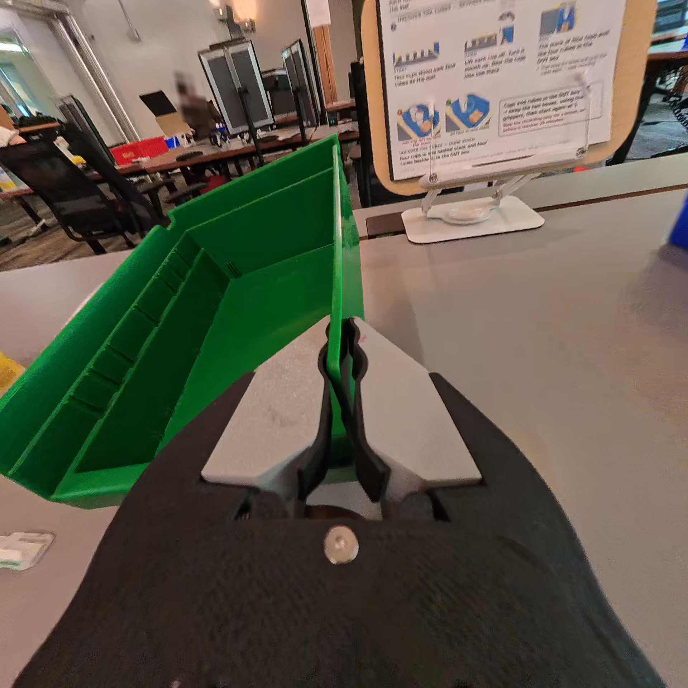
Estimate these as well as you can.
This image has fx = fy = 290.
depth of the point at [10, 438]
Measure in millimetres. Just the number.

156

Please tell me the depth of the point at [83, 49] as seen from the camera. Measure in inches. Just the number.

186.9

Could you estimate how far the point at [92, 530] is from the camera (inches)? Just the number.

9.4

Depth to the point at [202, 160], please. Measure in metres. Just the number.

2.046

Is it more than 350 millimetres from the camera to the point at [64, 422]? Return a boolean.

false

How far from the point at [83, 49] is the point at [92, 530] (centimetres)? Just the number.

786.1

